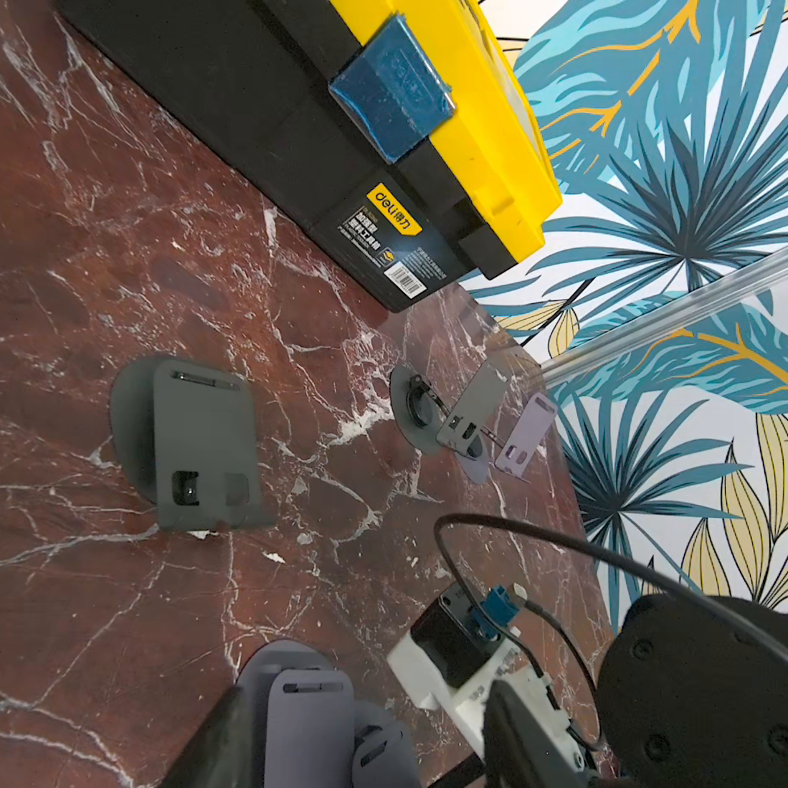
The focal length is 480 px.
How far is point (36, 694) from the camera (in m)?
0.176
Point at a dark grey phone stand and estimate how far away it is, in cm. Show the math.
Position in the image: (178, 404)
Opposite edges: (171, 356), (201, 529)
Size in the image = √((201 − 171)² + (529 − 356)²) = 176 px
Real size ≈ 8.4 cm
Distance = focal length × real size / size in the image = 480 × 8.4 / 176 = 22.9 cm
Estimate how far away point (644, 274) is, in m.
0.759
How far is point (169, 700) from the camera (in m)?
0.211
